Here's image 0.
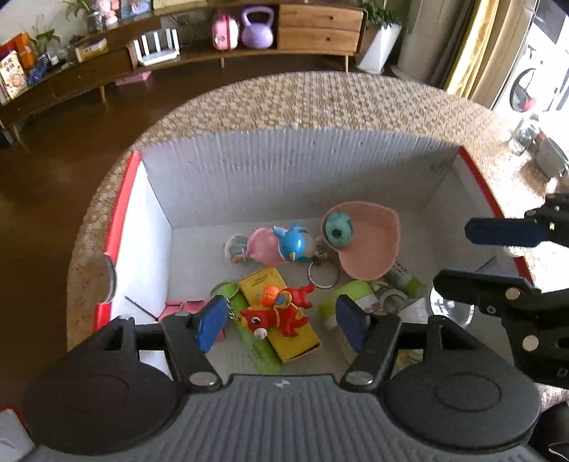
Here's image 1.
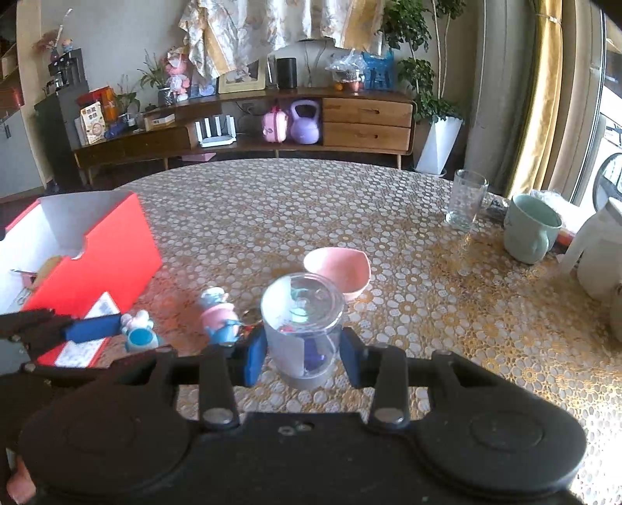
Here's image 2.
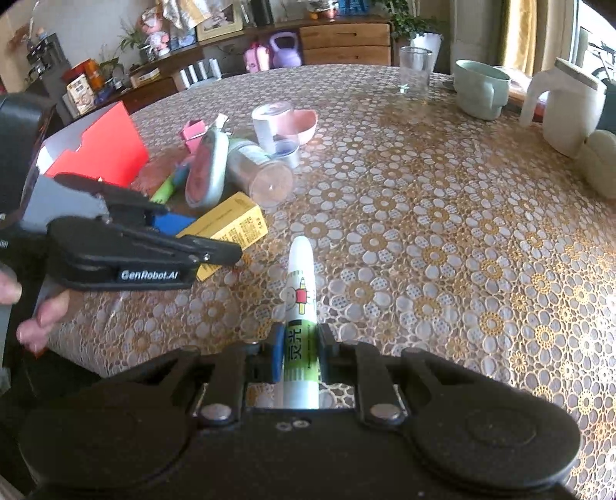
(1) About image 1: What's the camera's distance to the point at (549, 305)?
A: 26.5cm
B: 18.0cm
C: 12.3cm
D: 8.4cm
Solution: A
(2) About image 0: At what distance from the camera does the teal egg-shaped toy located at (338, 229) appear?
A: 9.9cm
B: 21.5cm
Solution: B
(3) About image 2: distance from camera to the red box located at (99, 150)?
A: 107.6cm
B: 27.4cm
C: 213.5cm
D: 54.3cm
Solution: B
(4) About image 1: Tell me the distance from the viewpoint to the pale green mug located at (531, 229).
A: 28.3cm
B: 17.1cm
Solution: A
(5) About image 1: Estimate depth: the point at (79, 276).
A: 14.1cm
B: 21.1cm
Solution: B
